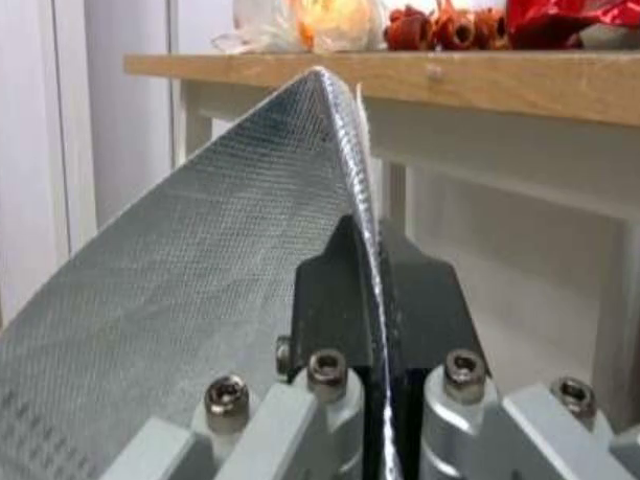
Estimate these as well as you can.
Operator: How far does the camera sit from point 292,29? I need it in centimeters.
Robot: ~45.0 cm
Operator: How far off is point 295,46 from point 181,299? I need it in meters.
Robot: ~0.328 m
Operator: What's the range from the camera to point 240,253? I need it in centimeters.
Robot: ~16.6 cm
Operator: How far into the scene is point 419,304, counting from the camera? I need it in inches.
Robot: ~4.5 in
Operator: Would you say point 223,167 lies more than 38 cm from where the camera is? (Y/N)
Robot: N
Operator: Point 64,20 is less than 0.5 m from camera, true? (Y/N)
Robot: N
